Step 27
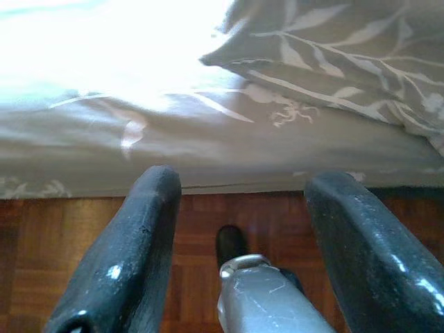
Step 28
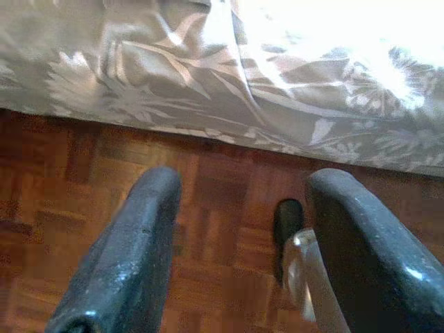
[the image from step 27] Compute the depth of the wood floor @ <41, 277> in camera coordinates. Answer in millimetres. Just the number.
687
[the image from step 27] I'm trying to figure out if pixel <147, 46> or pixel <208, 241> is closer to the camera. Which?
pixel <147, 46>
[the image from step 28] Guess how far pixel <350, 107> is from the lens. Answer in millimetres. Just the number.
294
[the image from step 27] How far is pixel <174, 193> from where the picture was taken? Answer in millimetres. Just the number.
90
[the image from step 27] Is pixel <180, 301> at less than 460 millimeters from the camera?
No.
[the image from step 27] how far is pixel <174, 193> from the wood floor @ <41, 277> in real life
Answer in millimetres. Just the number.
782
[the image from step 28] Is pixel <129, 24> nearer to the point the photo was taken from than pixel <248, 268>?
Yes.
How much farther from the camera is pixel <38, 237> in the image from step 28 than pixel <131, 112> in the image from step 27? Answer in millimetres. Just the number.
431
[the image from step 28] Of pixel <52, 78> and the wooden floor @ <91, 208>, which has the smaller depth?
pixel <52, 78>
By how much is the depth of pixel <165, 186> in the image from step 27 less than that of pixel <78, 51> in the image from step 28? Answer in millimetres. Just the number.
196
